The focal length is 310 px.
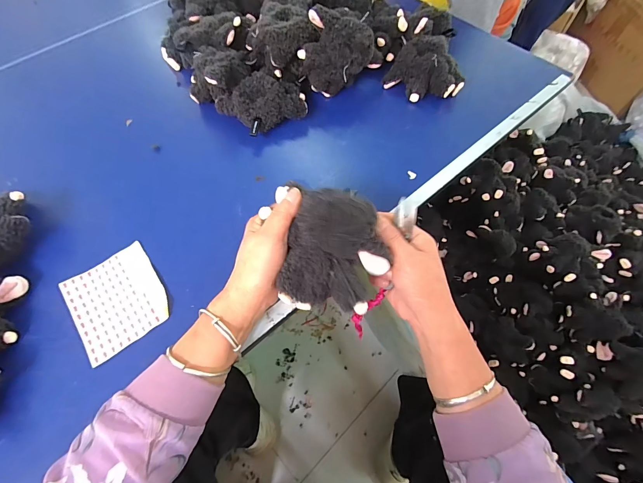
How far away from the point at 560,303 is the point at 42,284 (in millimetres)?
943

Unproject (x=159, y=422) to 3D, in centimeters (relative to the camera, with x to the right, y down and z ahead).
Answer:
(-13.5, 15.2, 26.0)

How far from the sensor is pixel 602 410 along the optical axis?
0.640m

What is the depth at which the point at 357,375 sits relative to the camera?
828 millimetres

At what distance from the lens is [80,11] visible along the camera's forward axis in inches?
29.31

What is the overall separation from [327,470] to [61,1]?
129.8 centimetres

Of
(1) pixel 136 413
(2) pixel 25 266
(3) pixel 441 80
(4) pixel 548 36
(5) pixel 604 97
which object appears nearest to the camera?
(1) pixel 136 413

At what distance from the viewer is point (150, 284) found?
38.4 centimetres

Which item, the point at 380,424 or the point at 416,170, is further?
the point at 380,424

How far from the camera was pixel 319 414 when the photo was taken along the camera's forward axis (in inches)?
31.05

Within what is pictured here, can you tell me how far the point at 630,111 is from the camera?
104.3 centimetres

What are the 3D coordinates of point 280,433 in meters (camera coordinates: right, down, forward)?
(-0.102, 0.472, 0.766)

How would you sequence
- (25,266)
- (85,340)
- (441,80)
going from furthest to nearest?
(441,80)
(25,266)
(85,340)

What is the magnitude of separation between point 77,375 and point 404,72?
60.7cm

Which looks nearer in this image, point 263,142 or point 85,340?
point 85,340

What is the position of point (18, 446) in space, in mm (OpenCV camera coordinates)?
(-299, 202, 306)

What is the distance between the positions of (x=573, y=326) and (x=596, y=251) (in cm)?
18.4

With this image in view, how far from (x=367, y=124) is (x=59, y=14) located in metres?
0.827

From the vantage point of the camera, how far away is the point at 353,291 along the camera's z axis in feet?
0.998

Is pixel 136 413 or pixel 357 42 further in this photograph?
pixel 357 42

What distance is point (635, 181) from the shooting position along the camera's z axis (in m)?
0.938

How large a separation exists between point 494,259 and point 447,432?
0.533 meters

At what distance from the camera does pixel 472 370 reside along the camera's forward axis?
0.995 ft
